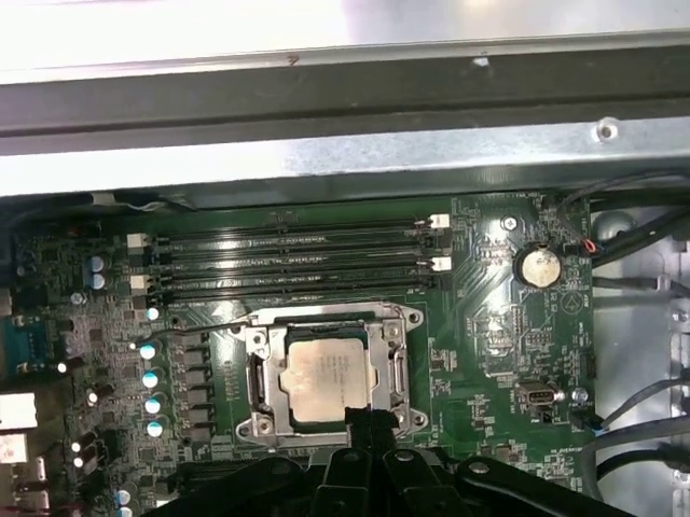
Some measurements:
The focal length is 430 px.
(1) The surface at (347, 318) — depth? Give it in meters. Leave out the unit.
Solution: 0.225
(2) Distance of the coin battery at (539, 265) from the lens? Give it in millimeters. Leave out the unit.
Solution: 221
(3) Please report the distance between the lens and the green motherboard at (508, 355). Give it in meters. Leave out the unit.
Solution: 0.230
